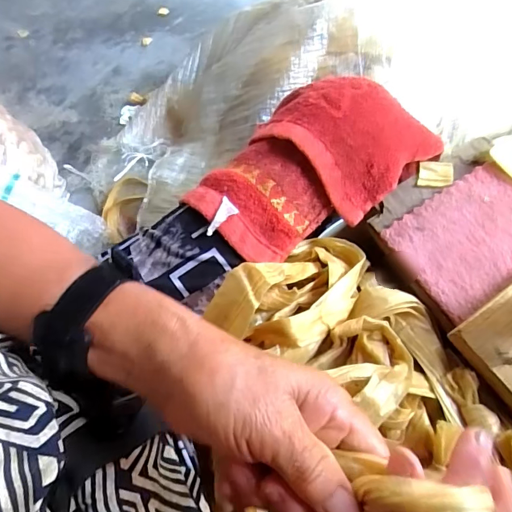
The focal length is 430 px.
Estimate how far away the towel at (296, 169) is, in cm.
37.5
